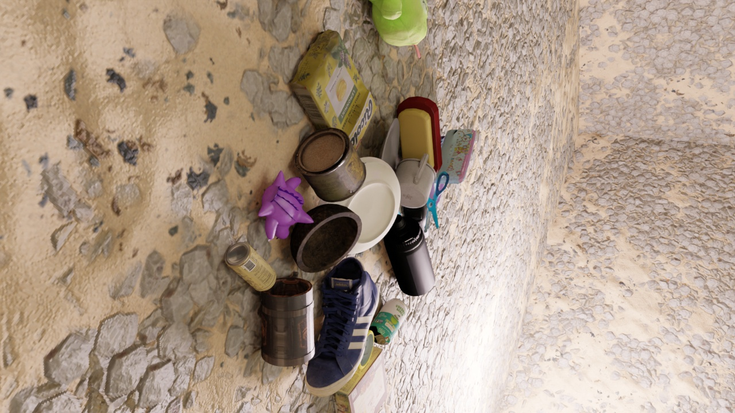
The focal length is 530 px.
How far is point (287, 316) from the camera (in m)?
0.76
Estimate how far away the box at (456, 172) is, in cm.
122.3
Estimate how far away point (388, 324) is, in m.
1.11
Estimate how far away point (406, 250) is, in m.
1.09
